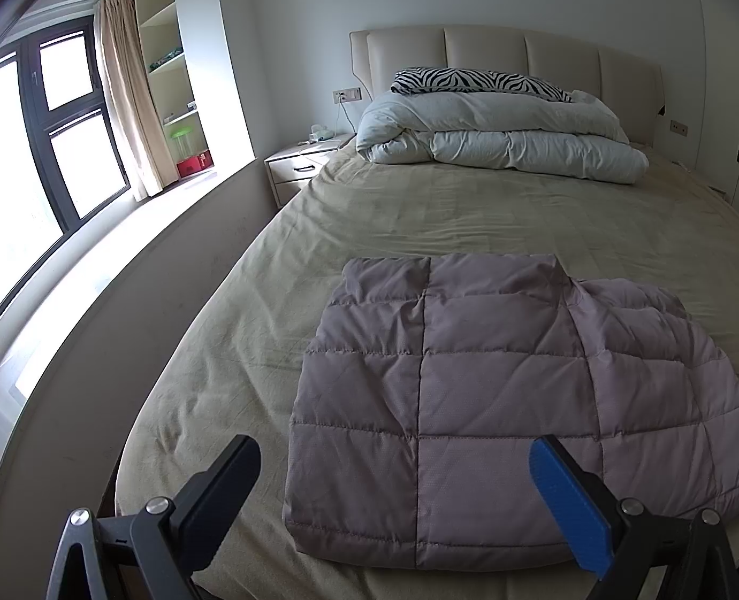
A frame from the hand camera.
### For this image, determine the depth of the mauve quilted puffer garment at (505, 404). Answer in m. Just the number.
0.221

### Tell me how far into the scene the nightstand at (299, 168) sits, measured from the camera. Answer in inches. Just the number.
70.4

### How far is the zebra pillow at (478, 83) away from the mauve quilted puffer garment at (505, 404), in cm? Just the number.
102.3

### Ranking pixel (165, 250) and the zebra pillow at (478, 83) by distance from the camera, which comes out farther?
pixel (165, 250)

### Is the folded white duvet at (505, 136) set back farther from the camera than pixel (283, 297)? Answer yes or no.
yes

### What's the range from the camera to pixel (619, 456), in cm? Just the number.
16.5

